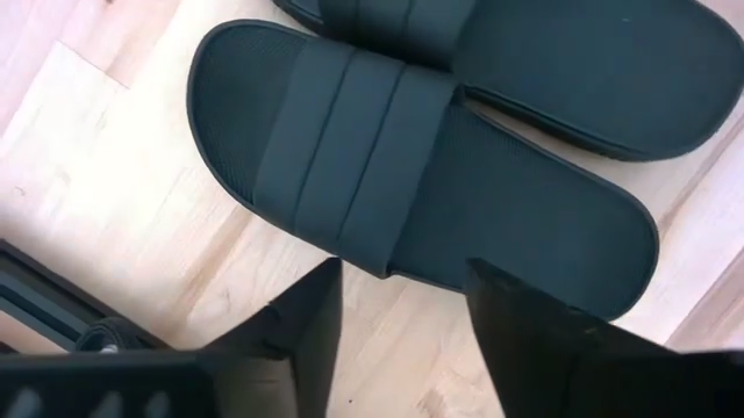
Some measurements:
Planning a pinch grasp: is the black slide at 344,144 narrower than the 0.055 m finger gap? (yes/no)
No
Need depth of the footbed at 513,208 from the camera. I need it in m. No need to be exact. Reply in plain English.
The footbed at 513,208 sits about 0.19 m away.
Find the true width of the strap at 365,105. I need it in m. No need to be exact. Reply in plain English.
About 0.07 m, judging by the image.
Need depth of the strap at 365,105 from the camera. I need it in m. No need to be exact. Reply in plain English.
Depth: 0.15 m.
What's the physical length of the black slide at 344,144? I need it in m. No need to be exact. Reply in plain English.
close to 0.24 m
